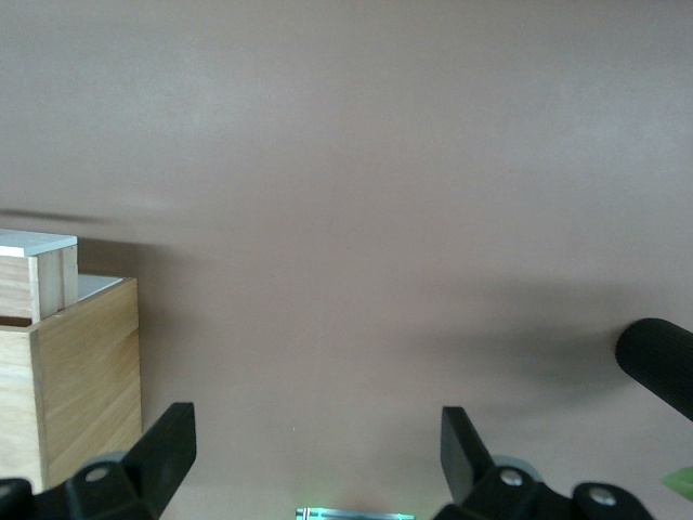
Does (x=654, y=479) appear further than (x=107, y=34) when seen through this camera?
Yes

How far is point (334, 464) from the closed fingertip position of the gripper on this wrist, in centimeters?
56.0

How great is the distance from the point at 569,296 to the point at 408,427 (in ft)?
1.009

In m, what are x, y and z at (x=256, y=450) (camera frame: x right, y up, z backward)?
(-0.146, -0.295, -0.653)

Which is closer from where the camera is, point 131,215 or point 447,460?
point 447,460

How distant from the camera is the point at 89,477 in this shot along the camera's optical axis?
116 mm

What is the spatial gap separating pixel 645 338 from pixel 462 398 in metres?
0.267

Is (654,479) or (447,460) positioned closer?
(447,460)

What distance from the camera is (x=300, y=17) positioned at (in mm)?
513

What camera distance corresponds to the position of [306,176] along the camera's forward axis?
0.557m

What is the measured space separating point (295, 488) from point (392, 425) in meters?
0.192

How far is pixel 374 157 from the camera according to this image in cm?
55.2

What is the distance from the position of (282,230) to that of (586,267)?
0.430 meters

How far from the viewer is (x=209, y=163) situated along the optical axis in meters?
0.552

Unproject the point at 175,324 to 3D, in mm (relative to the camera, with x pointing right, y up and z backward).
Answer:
(-250, -91, -603)

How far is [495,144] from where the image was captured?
21.63 inches

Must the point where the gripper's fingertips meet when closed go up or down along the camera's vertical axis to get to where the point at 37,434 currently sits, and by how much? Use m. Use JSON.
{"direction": "down", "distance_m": 0.112}

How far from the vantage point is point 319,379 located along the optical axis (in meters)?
0.626

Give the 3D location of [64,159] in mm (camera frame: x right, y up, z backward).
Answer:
(-379, 136, -552)

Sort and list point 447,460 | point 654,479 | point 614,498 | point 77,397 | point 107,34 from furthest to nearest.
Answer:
point 654,479, point 107,34, point 77,397, point 447,460, point 614,498

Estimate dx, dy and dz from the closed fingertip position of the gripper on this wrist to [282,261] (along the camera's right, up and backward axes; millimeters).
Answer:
(-83, 60, -420)

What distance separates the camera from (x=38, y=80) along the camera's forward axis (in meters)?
0.532

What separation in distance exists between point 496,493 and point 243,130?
20.76 inches

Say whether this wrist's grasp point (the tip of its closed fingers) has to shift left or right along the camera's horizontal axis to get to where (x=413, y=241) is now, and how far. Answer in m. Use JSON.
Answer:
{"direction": "right", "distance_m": 0.099}

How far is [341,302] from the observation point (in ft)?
1.963

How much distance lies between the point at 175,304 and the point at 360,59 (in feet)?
1.365

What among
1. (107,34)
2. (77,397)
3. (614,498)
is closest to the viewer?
(614,498)
